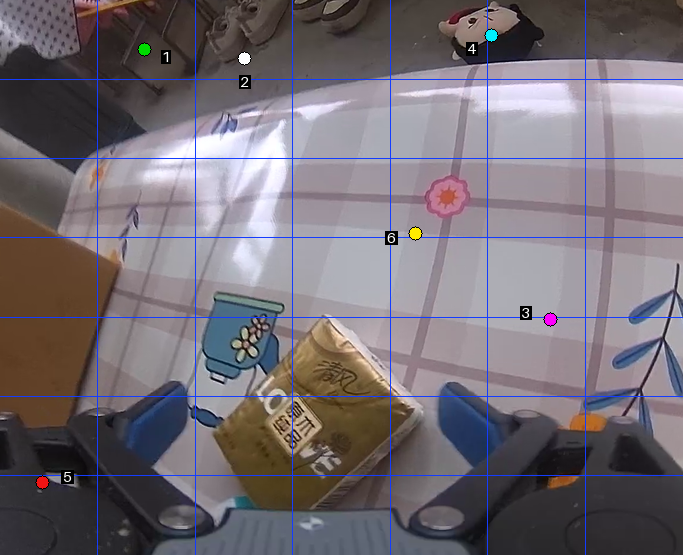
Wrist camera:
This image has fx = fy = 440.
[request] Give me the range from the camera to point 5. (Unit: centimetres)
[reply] 5.3 cm
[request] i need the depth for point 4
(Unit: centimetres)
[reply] 71.3 cm
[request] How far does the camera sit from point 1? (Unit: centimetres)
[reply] 147.9 cm
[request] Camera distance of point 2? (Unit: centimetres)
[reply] 123.0 cm
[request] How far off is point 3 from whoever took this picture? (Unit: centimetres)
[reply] 16.9 cm
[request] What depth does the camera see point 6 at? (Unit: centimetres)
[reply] 21.4 cm
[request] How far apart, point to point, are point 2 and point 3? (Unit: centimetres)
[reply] 132.8 cm
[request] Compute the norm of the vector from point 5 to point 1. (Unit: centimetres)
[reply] 186.9 cm
